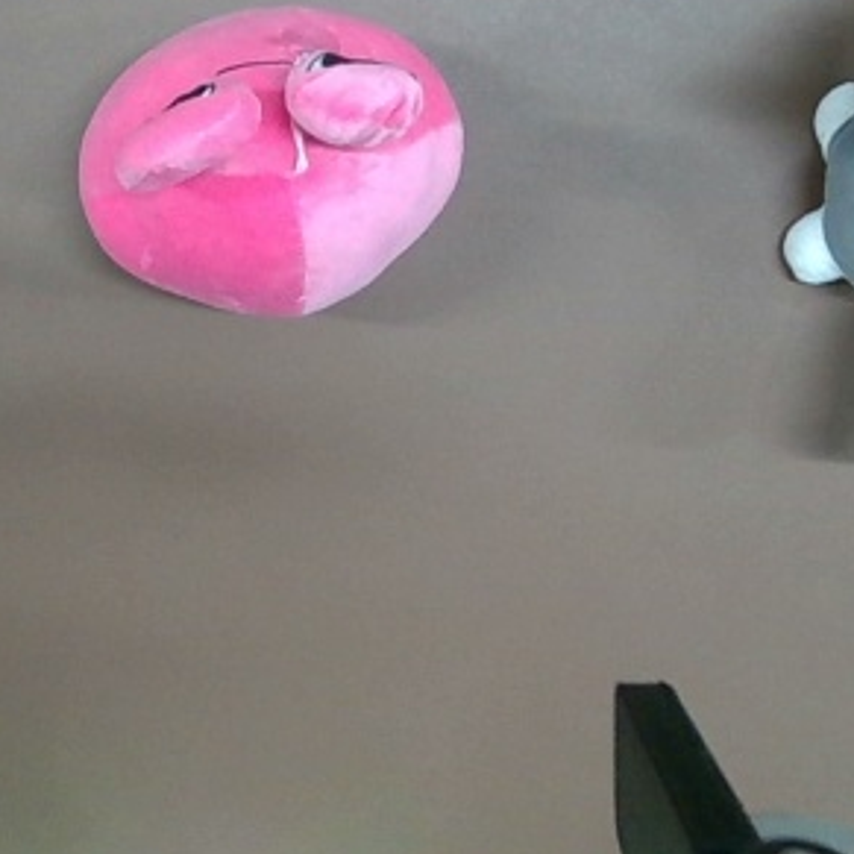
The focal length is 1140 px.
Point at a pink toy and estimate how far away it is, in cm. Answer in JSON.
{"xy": [274, 151], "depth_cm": 47.9}
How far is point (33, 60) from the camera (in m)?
0.625
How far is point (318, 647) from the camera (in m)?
0.684
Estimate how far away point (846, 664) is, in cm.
68.5
